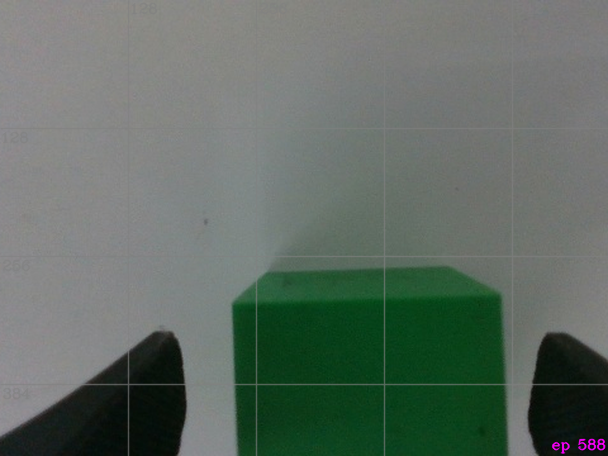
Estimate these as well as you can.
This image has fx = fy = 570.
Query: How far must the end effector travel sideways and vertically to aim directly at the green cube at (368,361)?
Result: right by 0.2 centimeters, up by 1.4 centimeters
